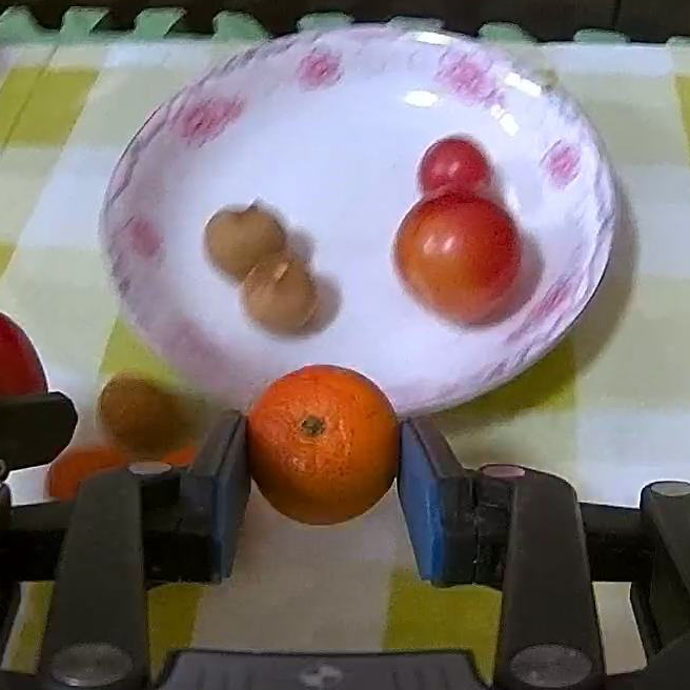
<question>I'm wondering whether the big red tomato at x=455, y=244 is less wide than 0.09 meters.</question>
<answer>yes</answer>
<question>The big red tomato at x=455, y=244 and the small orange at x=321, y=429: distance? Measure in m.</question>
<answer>They're about 0.121 meters apart.</answer>
